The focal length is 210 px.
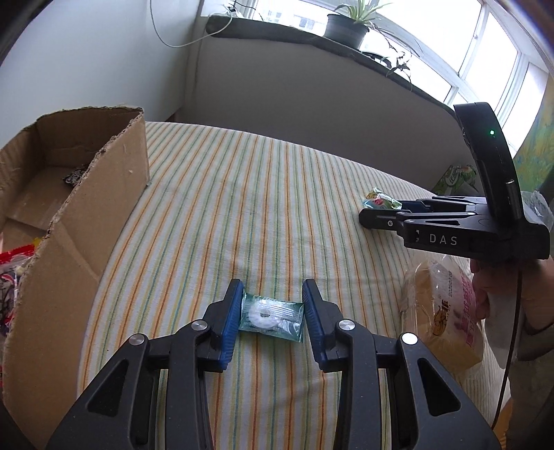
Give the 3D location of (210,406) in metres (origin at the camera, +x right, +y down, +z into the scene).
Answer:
(-0.030, 0.083, 0.072)

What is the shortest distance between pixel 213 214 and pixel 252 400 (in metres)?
0.121

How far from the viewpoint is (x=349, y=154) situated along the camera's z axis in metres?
0.673

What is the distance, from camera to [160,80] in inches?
13.81

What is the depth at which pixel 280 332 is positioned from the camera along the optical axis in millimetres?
99

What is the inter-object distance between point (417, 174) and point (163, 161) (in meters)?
0.913

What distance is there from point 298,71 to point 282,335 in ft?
2.063

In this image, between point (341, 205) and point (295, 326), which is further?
point (341, 205)

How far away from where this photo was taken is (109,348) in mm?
72

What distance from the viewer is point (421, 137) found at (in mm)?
594

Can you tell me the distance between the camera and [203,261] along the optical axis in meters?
0.123

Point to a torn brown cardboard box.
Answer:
(87,194)

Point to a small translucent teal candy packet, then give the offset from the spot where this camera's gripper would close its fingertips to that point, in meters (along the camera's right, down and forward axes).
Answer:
(272, 317), offset (0.000, 0.010, -0.027)

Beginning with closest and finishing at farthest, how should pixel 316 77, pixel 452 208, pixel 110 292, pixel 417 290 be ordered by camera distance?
1. pixel 110 292
2. pixel 417 290
3. pixel 452 208
4. pixel 316 77

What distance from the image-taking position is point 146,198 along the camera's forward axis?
0.458ft

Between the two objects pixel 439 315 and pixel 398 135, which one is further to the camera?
pixel 398 135

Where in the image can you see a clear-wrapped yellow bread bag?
[443, 322]

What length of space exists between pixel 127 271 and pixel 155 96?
0.466 m

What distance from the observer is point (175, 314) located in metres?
0.098

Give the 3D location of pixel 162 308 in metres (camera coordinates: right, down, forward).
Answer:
(-0.059, 0.041, 0.097)
